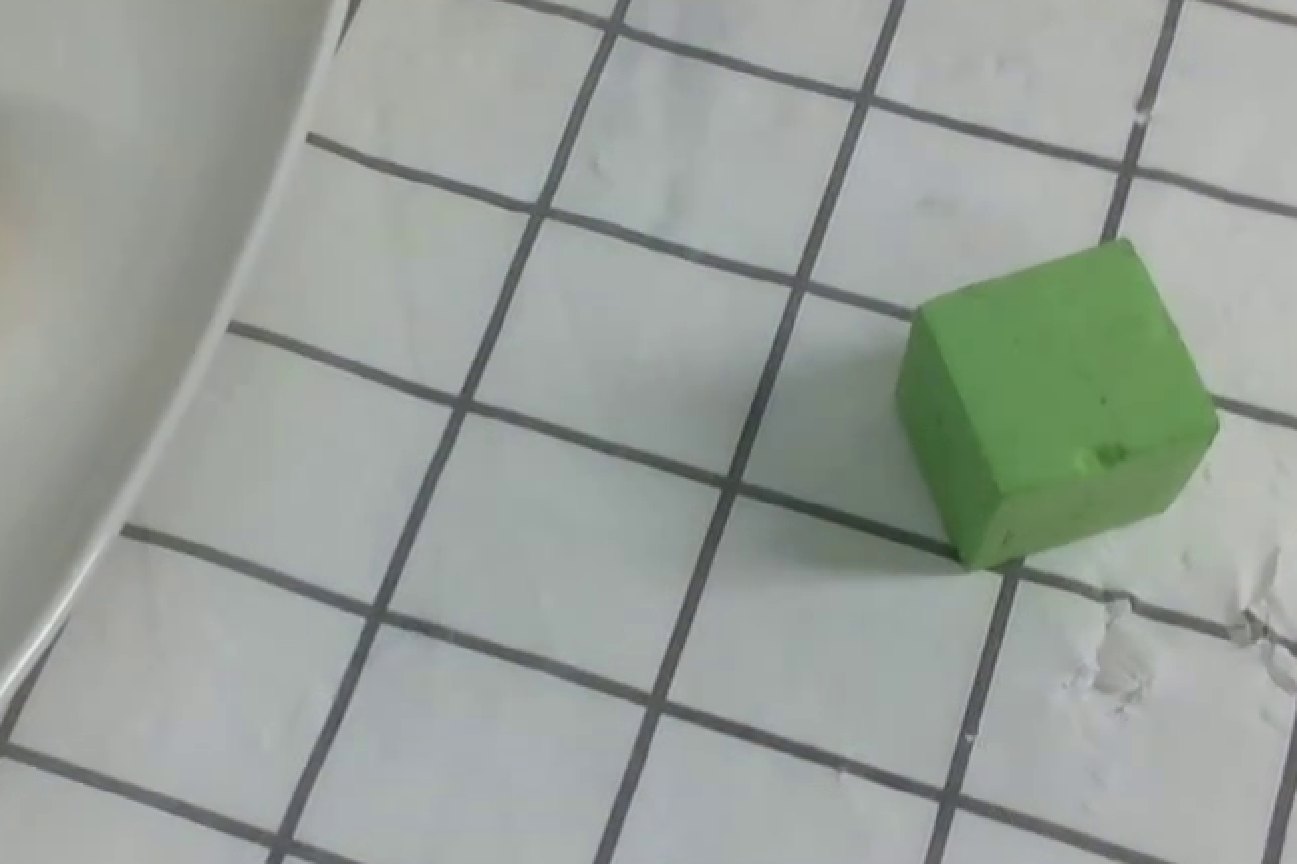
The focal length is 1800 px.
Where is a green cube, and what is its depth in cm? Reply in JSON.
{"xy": [1049, 392], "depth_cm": 26.6}
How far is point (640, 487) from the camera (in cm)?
30.1
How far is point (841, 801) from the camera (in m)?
0.281
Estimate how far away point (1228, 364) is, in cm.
30.7
